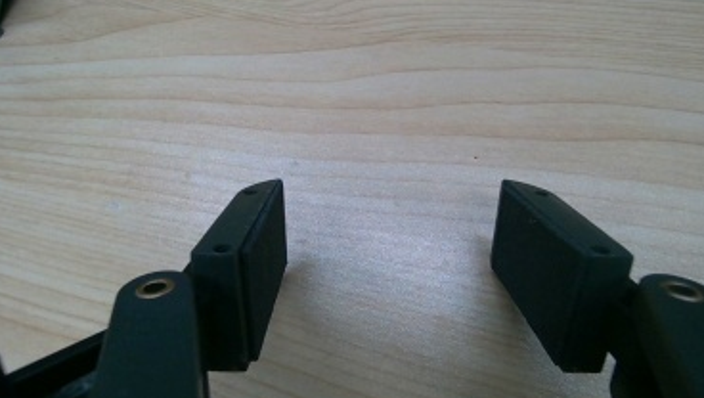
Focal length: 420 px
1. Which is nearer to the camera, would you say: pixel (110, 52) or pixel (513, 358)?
pixel (513, 358)
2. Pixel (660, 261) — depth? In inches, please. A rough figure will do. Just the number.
4
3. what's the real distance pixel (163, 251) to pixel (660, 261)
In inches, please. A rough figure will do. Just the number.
5
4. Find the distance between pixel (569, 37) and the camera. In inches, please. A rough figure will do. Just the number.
6
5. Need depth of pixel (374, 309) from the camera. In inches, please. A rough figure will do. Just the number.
4
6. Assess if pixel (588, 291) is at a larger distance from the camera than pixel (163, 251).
No.
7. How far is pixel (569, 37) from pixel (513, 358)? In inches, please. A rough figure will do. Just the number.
5
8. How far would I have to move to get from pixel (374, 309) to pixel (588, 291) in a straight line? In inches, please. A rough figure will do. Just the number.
2
